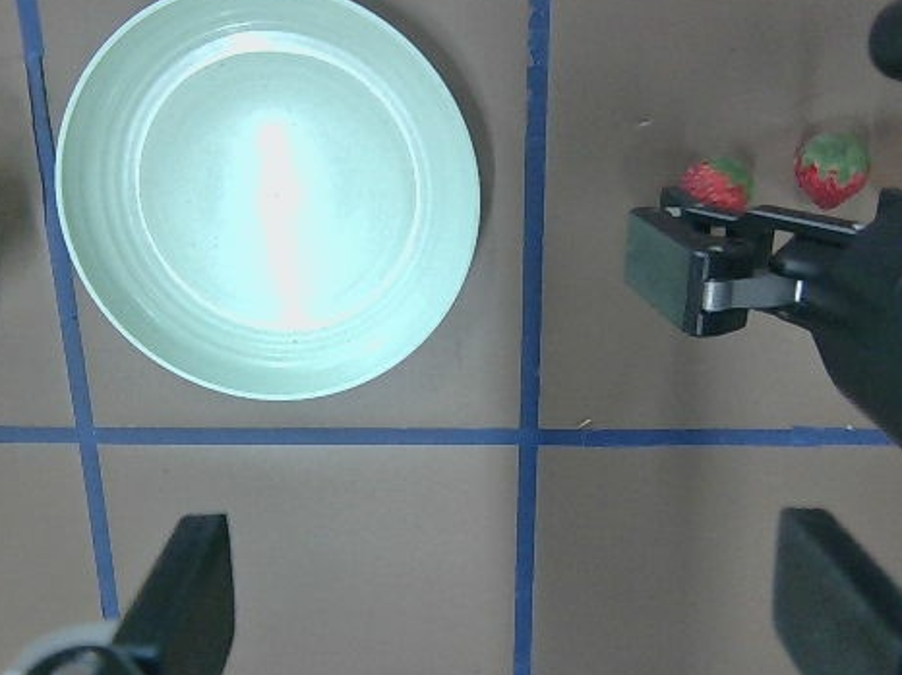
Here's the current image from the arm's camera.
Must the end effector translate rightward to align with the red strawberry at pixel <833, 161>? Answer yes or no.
Yes.
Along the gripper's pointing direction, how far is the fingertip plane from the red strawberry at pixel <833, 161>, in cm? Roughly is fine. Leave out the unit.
27
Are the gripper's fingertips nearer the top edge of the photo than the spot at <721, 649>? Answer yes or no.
Yes.
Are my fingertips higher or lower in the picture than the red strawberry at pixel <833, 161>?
Lower.
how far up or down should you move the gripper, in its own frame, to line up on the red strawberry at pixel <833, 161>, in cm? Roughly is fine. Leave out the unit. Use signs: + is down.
-5
